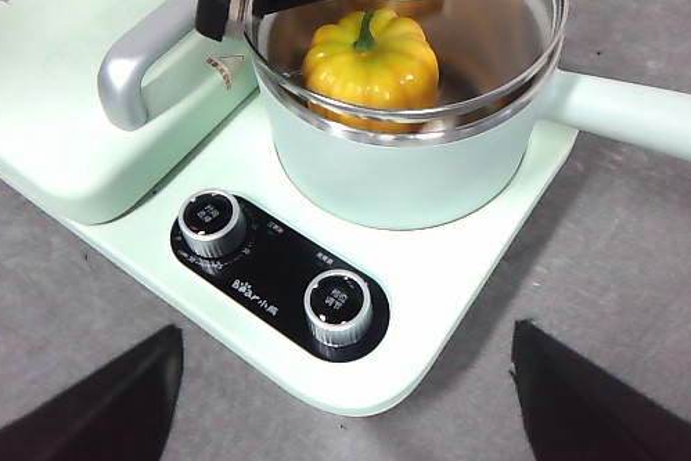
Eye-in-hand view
Does the small steamer appear on the left or right relative to the tool tip? From what I can see, right.
Please estimate how far the yellow-orange pumpkin lies ahead of the gripper tips along its pointing axis. Estimated 24.6 cm.
Up or down, going by the wrist camera, to point the end effector at the yellow-orange pumpkin? In the picture, up.
Advance the TCP 10 cm along its approach direction: would it remain short of the small steamer? Yes or no? Yes
Do I correct left or right to get aligned with the yellow-orange pumpkin? I'd say right.
